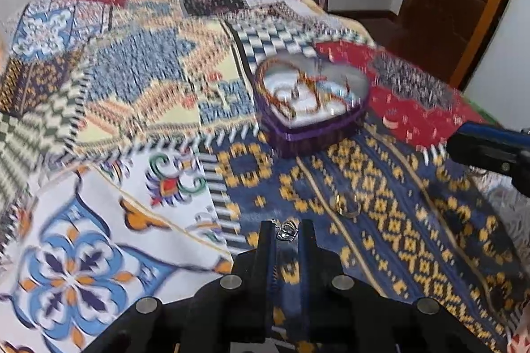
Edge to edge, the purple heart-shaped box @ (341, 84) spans 0.088 m.
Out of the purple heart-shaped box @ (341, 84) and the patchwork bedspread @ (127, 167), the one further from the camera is the purple heart-shaped box.
